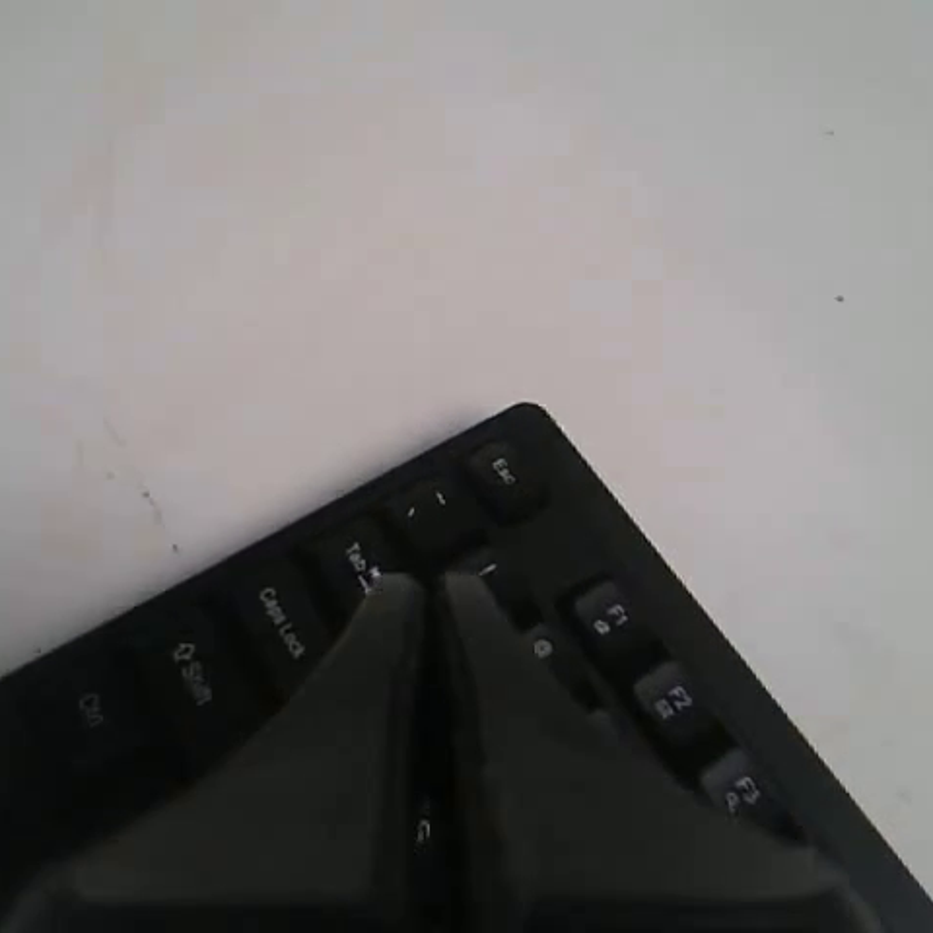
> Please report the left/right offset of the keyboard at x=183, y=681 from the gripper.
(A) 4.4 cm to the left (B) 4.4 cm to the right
A
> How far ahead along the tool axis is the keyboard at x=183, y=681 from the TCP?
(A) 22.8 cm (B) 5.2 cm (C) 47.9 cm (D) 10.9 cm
B
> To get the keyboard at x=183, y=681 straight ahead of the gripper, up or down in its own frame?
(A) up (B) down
B
